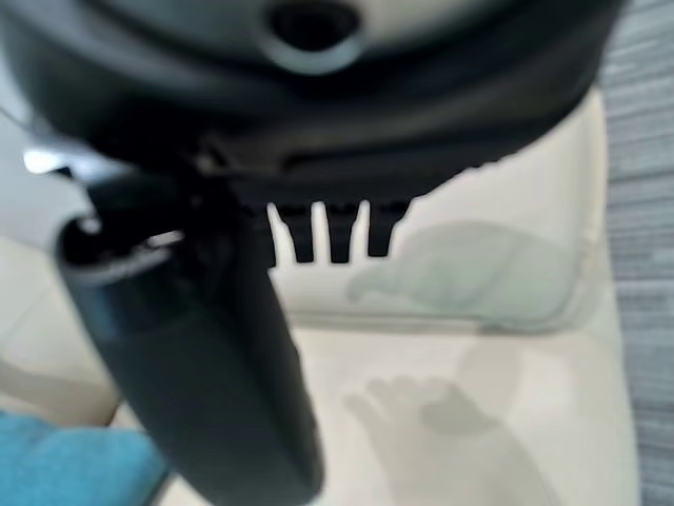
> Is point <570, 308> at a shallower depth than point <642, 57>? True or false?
True
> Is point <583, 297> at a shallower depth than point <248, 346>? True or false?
False
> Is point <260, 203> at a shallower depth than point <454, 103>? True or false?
False
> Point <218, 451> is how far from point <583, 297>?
~27.6 centimeters
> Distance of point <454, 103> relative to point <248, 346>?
~6.6 centimeters
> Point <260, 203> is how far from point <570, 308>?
~25.8 centimeters
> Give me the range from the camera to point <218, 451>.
~8.5 centimeters
